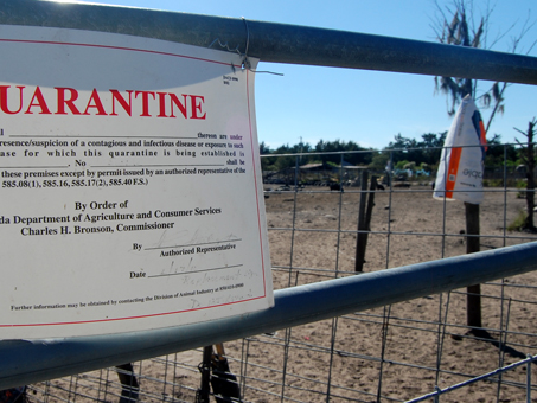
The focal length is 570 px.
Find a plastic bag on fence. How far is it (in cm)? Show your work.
Position in the image: (462, 157)
Edge pixels: (458, 199), (471, 97)
Apparent span = √((471 − 458)² + (199 − 97)²) = 103 px
True span ≈ 72.5 cm
Distance = focal length × true span ÷ apparent span = 570 × 72.5 ÷ 103 = 401.2 cm
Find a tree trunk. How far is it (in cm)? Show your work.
Position in the image: (470, 249)
Edge pixels: (472, 204), (475, 327)
Apparent span = √((475 − 472)² + (327 − 204)²) = 123 px
True span ≈ 91.3 cm
Distance = focal length × true span ÷ apparent span = 570 × 91.3 ÷ 123 = 423.1 cm
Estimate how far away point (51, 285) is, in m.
0.876
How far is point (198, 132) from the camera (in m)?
0.933
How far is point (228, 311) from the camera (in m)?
0.942
